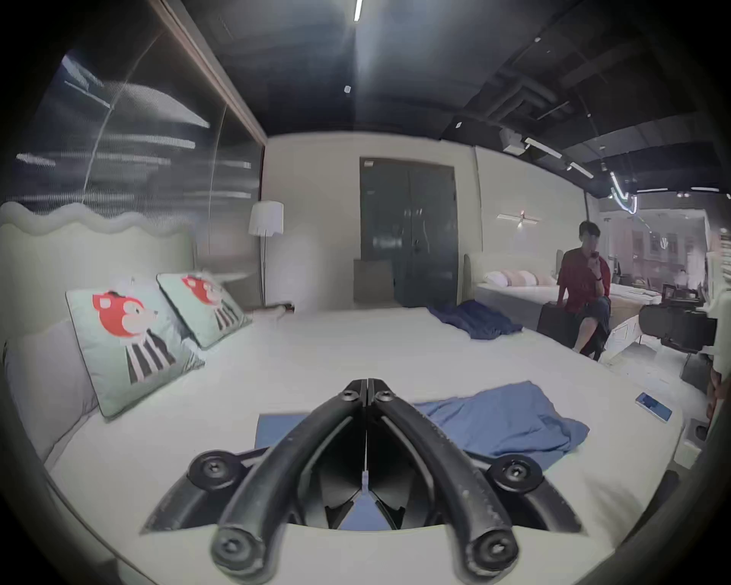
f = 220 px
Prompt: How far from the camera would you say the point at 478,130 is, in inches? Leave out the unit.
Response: 109.2

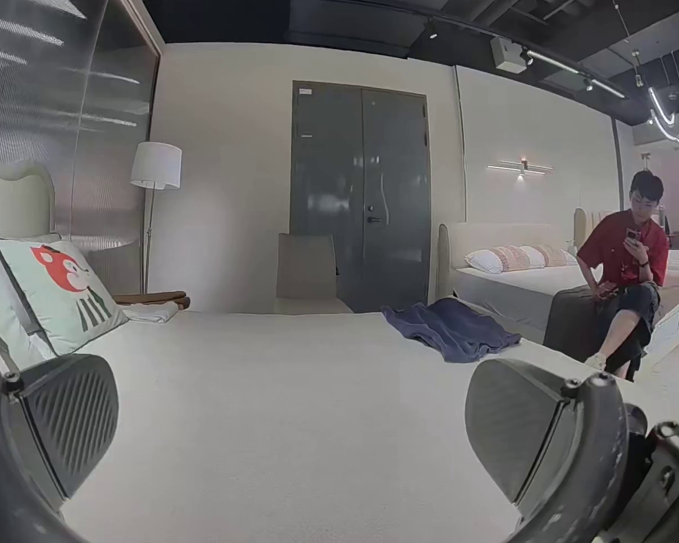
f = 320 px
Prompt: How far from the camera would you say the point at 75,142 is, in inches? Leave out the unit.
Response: 51.5

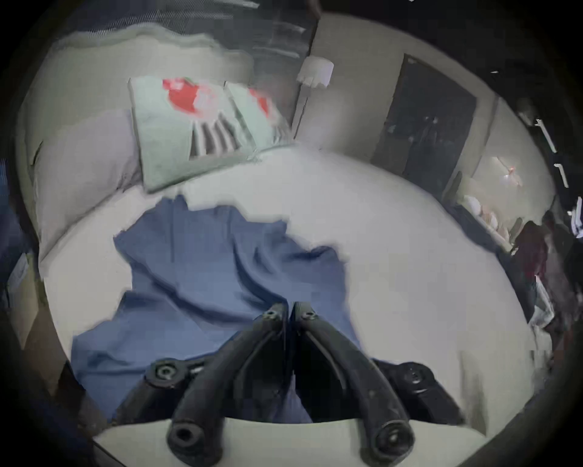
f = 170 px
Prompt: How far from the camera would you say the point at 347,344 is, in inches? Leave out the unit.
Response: 2.6

